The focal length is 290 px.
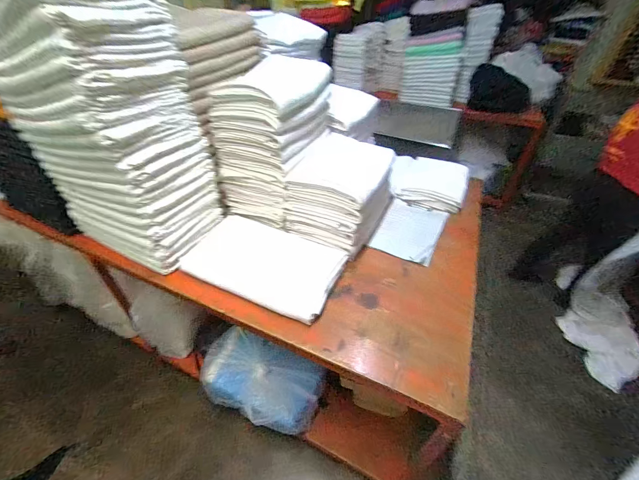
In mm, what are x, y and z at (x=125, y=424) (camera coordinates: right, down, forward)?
(-895, 848, 1312)

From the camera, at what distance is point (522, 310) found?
1941 millimetres

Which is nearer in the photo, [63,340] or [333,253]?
[333,253]

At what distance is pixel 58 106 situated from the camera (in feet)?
2.075

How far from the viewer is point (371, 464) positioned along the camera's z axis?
3.714 ft

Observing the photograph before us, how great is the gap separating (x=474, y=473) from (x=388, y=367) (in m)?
0.977

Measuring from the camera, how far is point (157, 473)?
1179mm

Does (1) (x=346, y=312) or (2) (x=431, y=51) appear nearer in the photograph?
(1) (x=346, y=312)

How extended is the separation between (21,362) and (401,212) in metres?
2.147

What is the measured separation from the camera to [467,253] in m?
0.943

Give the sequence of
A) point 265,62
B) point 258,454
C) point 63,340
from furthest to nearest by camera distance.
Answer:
1. point 63,340
2. point 258,454
3. point 265,62

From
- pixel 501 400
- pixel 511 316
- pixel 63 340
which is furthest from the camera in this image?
pixel 511 316

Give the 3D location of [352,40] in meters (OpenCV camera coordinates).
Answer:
(0.268, -1.619, 2.320)

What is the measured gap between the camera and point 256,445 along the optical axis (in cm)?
122.1

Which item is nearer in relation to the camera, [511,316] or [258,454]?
[258,454]

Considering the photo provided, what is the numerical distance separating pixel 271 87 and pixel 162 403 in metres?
1.466

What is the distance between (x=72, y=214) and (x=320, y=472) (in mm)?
1325

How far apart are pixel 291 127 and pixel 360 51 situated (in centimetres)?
198.4

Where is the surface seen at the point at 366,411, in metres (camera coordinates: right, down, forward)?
(0.194, 0.713, 1.188)

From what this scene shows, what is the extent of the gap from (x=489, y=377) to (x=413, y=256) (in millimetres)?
932

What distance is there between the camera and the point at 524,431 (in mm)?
1228

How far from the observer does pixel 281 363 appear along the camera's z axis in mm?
1169

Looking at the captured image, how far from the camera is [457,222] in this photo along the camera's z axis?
3.616 ft
